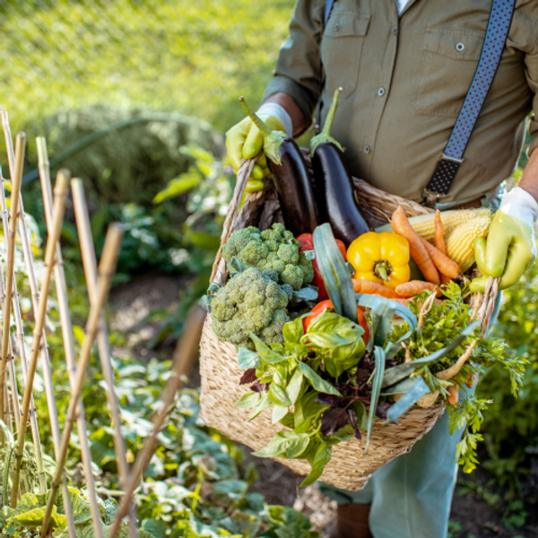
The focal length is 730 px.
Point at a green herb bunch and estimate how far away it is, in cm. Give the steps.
Pixel: (477, 362)
Endpoints: (430, 292), (475, 466)
Apparent size = sqrt((475 - 430)**2 + (466 - 292)**2) = 180 px
True size ~ 24.0 cm
Depth = focal length * true size / apparent size = 730 * 24.0 / 180 = 97.3 cm
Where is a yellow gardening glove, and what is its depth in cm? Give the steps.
Pixel: (507, 241)
Endpoints: (482, 291), (526, 192)
Apparent size = sqrt((526 - 482)**2 + (291 - 192)**2) = 108 px
True size ~ 16.1 cm
Depth = focal length * true size / apparent size = 730 * 16.1 / 108 = 108.8 cm
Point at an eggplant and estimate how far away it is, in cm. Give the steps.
Pixel: (335, 185)
Endpoints: (335, 91), (348, 246)
Apparent size = sqrt((348 - 335)**2 + (246 - 91)**2) = 156 px
True size ~ 26.7 cm
Depth = focal length * true size / apparent size = 730 * 26.7 / 156 = 124.9 cm
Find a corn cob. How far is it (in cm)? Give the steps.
Pixel: (446, 220)
Endpoints: (413, 229), (489, 210)
Apparent size = sqrt((489 - 413)**2 + (229 - 210)**2) = 78 px
True size ~ 13.1 cm
Depth = focal length * true size / apparent size = 730 * 13.1 / 78 = 122.6 cm
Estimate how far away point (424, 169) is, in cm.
126.3
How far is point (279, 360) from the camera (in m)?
0.930
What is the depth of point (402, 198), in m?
1.293
